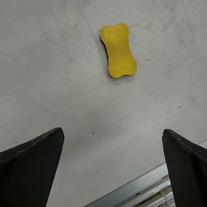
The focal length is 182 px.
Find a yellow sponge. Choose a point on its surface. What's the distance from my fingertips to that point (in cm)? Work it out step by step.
Where the fingertips would meet: at (111, 133), depth: about 14.9 cm
Yellow sponge: at (118, 50), depth: about 25.0 cm
Ahead = object depth - fingertip depth = 25.0 - 14.9 = 10.1 cm
Right of the fingertips: about 0.5 cm
Down from the fingertips: about -10.2 cm
Total distance = sqrt(ahead^2 + right^2 + down^2) = sqrt(10.1^2 + 0.5^2 + (-10.2)^2) = 14.4 cm
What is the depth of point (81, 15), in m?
0.258
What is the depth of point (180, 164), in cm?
10.6
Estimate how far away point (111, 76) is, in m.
0.253
